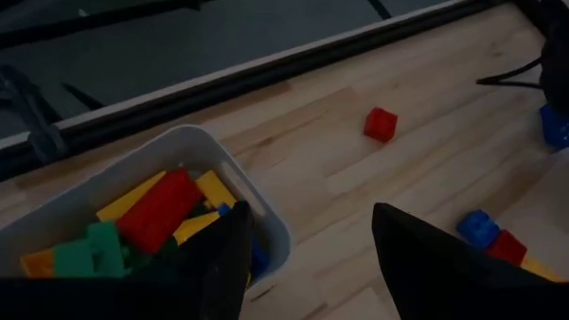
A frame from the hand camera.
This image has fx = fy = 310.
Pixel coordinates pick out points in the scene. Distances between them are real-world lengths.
Point (56, 45) is how far from point (163, 53)? 0.41 metres
Work out how far point (82, 38) is from the camera's viewpoint. 1.30 metres
the depth at point (163, 53)? 1.35 metres
